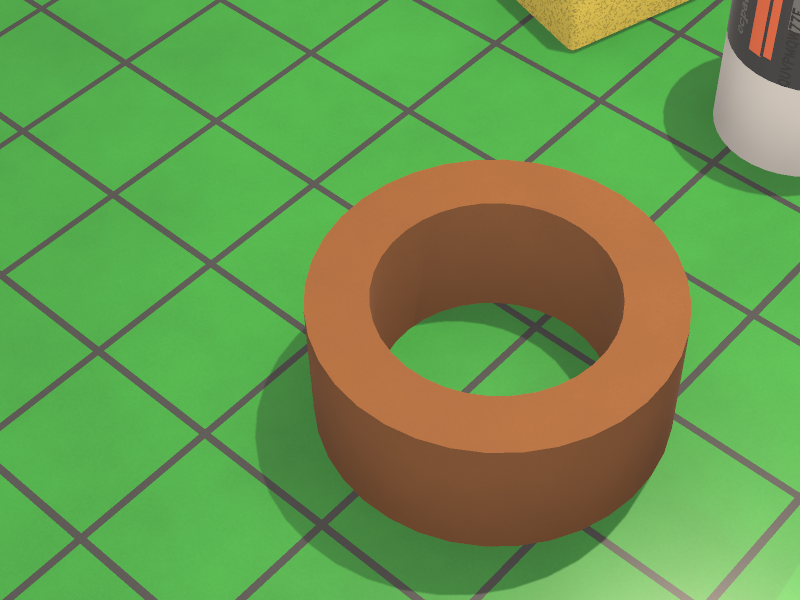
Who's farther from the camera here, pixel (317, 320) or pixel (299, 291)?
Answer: pixel (299, 291)
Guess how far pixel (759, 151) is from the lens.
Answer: around 0.564 m
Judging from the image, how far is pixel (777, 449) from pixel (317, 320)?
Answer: around 0.149 m
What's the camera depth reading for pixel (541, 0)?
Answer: around 0.613 m
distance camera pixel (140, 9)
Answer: around 0.636 m
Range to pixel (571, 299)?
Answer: around 0.512 m
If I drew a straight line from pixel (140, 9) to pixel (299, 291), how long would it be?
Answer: around 0.168 m
